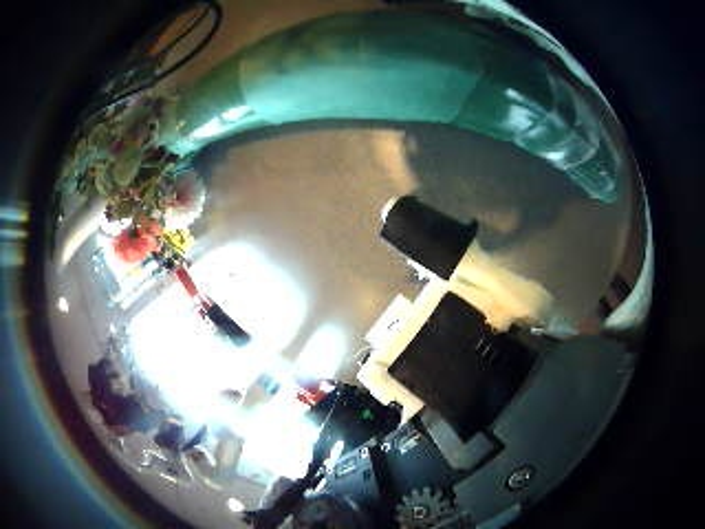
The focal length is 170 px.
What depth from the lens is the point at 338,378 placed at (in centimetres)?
26.4

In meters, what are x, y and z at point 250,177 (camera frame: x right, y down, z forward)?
(-0.073, -0.062, 0.105)

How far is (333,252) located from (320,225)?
1.9cm

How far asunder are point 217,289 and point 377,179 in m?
0.42

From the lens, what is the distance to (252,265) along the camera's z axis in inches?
6.77

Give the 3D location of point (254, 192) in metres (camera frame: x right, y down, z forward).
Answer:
(-0.071, -0.052, 0.111)

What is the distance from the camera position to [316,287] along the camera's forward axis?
138mm

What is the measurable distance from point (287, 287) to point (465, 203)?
159 mm

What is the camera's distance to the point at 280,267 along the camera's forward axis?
0.481ft

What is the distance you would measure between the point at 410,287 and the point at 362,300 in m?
0.04

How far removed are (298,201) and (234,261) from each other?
0.15m

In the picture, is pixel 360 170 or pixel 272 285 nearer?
pixel 360 170

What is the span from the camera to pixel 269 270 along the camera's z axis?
158mm

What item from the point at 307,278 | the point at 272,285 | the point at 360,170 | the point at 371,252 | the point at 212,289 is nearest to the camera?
the point at 360,170

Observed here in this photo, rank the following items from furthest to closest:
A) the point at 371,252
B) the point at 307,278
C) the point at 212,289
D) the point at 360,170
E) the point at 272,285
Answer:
the point at 212,289 → the point at 272,285 → the point at 307,278 → the point at 371,252 → the point at 360,170

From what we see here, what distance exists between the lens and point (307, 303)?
6.27 inches

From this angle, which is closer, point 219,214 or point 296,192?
point 296,192

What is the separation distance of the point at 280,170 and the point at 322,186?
0.03 meters

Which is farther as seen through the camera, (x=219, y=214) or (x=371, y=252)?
(x=219, y=214)

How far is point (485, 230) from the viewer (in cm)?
6.1

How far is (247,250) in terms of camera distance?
159 mm

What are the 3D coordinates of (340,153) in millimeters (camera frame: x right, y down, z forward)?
(-3, -52, 72)

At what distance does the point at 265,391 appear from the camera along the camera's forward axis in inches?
14.42
